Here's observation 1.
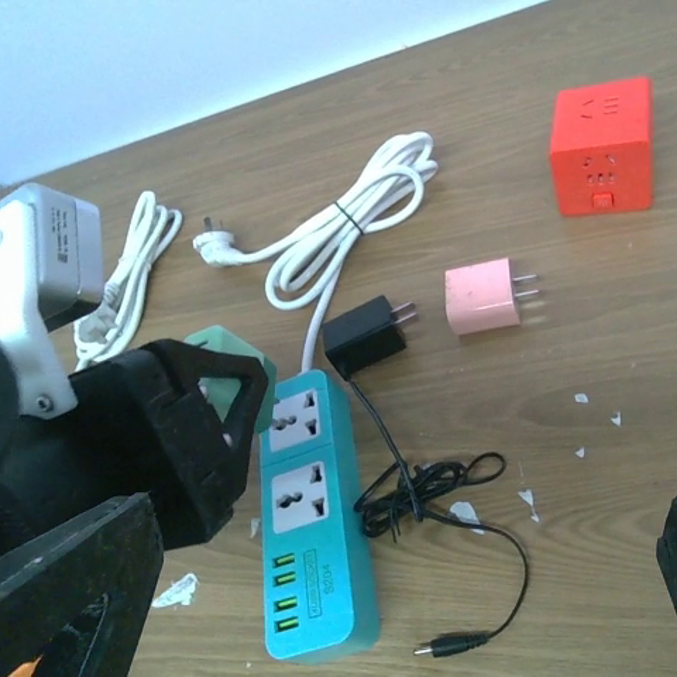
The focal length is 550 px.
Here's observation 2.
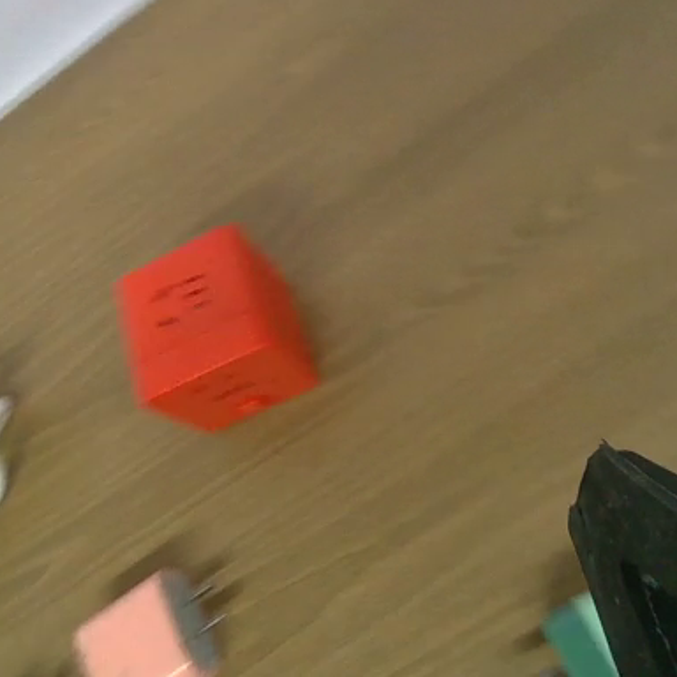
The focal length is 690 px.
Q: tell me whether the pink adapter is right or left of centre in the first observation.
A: Right
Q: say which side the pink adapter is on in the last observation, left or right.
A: Left
